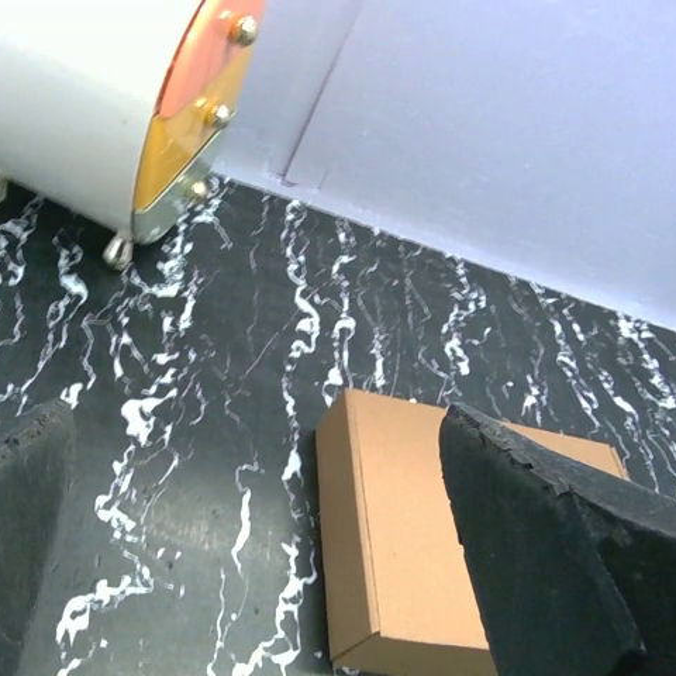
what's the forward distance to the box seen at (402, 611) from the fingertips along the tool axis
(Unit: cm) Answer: about 2.7 cm
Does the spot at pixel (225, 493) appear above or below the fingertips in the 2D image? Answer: below
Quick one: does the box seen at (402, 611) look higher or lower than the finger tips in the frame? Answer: lower
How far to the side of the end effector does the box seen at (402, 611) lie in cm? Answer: 8.5 cm to the right
